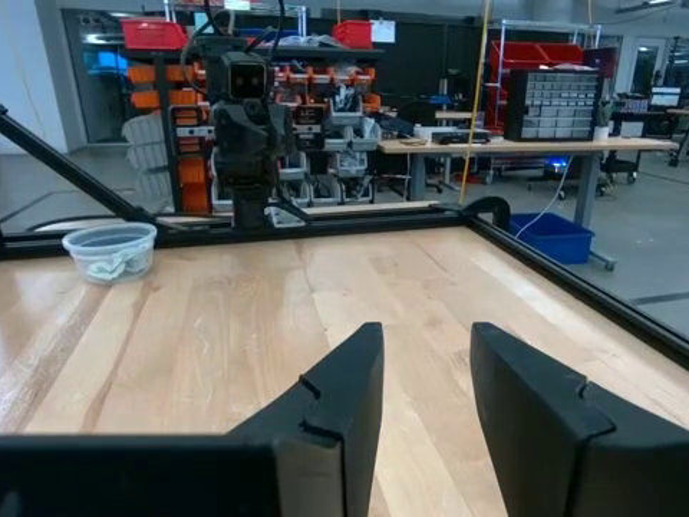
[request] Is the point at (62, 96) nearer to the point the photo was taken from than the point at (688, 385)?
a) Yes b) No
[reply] b) No
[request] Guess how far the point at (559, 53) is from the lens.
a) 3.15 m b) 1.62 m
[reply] a) 3.15 m
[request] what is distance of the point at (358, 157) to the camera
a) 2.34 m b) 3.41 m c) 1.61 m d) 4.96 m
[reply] a) 2.34 m
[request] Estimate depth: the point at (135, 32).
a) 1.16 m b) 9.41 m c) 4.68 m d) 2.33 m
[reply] d) 2.33 m
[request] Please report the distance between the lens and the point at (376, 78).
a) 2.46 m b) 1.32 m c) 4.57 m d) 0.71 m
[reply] a) 2.46 m
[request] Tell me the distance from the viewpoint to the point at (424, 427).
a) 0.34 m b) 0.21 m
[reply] a) 0.34 m
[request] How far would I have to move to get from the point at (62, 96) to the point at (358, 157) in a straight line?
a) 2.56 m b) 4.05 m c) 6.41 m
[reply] b) 4.05 m
